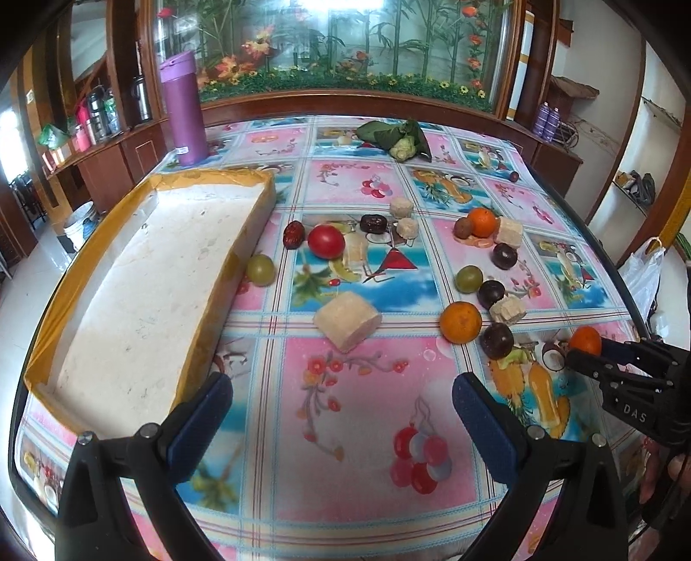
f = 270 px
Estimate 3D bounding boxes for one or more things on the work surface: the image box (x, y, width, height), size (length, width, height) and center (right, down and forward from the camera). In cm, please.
- beige food chunk: [313, 292, 69, 61], [3.5, 2.9, 3.1], [0.1, 3.1, 17.3] cm
- dark purple grape: [480, 323, 34, 37], [2.4, 1.9, 2.1], [11.3, 4.6, 17.3] cm
- green grape: [246, 254, 30, 33], [2.2, 2.0, 1.8], [-6.8, -0.7, 20.9] cm
- green grape: [455, 265, 28, 28], [2.3, 1.9, 1.9], [10.6, 0.1, 21.4] cm
- red tomato: [307, 224, 39, 36], [3.0, 2.2, 2.5], [-1.6, -2.9, 22.8] cm

